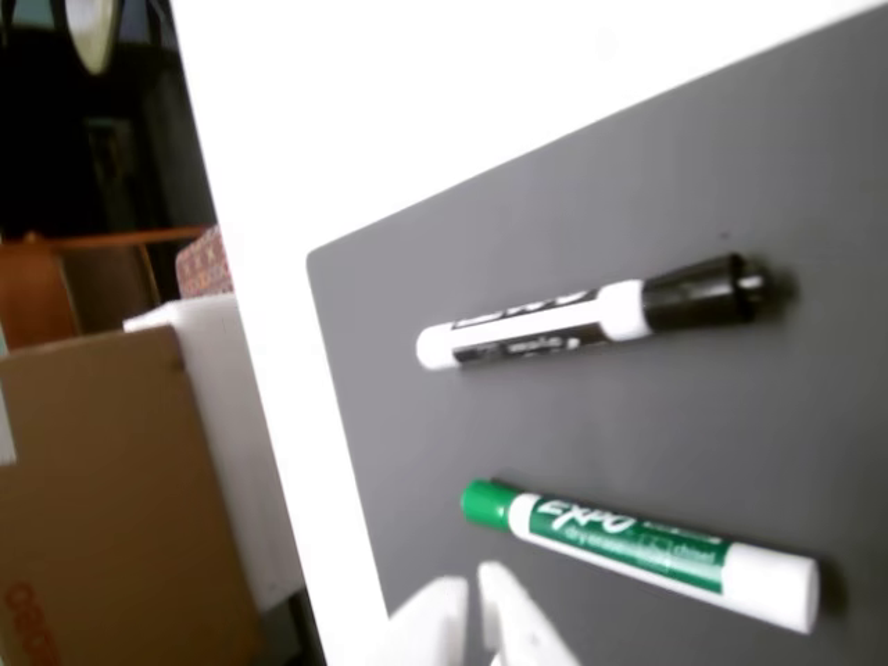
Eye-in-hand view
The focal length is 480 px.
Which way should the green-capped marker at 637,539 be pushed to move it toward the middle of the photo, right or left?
left
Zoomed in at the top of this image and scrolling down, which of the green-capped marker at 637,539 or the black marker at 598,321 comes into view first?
the black marker
